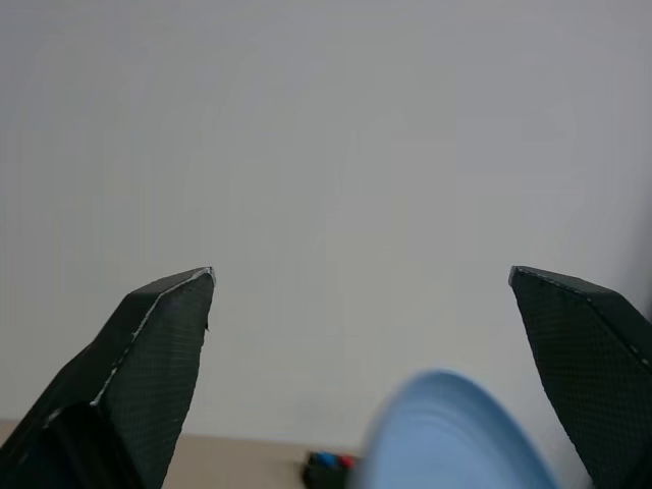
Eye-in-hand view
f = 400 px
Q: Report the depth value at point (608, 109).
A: About 81.1 centimeters.
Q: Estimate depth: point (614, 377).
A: About 6.6 centimeters.
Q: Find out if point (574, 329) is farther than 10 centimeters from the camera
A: nope
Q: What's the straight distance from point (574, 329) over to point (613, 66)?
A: Just about 98.8 centimeters.
